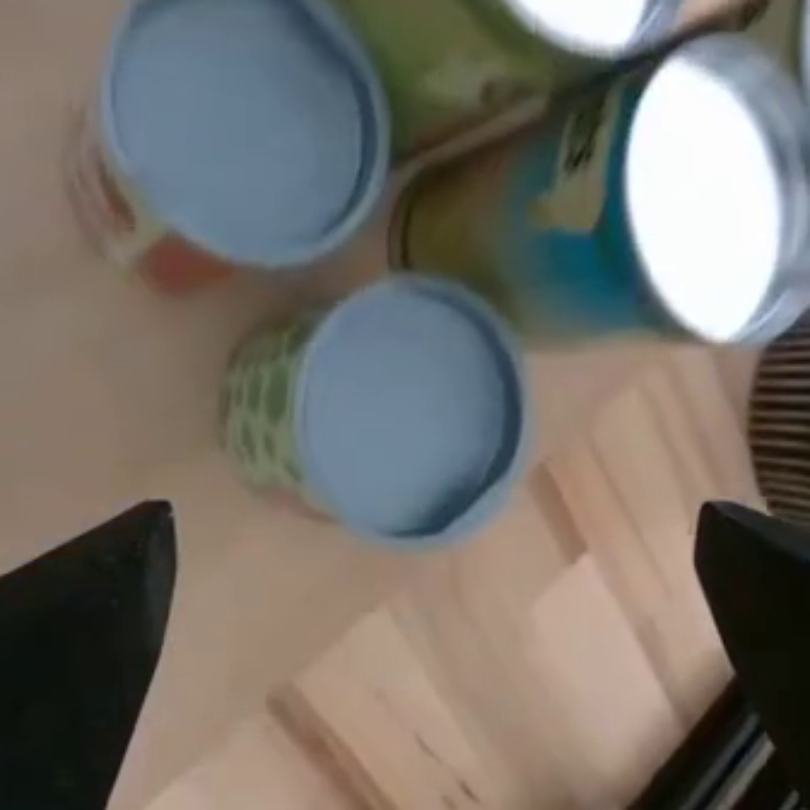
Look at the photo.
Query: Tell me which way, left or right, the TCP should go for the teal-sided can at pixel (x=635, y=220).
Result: right
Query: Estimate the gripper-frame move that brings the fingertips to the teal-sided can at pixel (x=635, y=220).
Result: 4.2 cm right / 3.3 cm up / 6.7 cm forward
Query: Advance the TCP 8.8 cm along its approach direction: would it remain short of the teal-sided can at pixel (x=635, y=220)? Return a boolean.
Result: false
